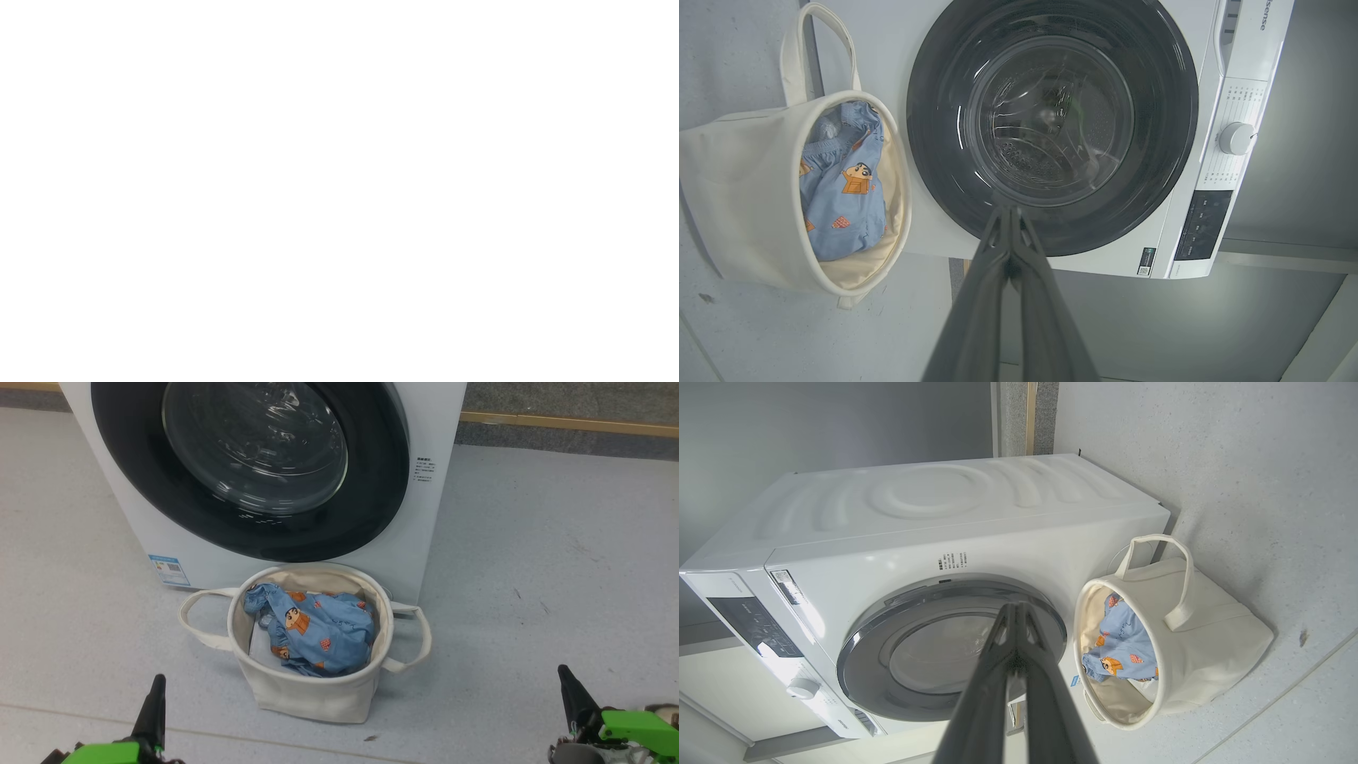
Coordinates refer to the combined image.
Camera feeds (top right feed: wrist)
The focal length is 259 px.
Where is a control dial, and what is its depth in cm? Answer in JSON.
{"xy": [1236, 137], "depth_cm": 45.6}
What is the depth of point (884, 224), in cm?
51.9
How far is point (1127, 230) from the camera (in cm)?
51.0
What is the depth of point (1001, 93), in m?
0.519
